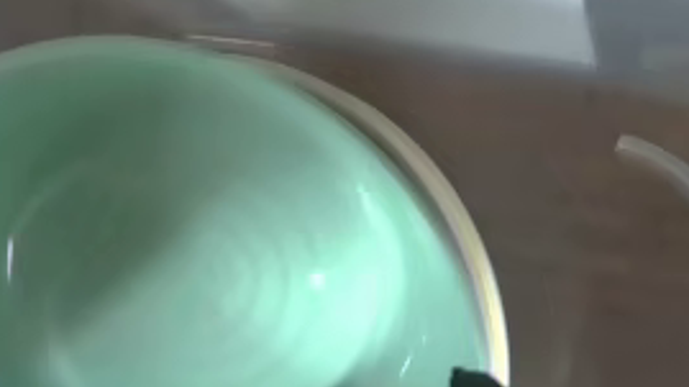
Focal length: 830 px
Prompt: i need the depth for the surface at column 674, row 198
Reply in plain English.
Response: Around 20.1 cm.

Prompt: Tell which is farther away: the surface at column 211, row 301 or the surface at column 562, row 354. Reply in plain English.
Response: The surface at column 562, row 354 is the more distant one.

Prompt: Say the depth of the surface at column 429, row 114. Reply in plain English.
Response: I'd estimate 22.0 cm.

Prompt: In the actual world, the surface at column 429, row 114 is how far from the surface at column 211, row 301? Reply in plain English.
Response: They're about 8.2 cm apart.

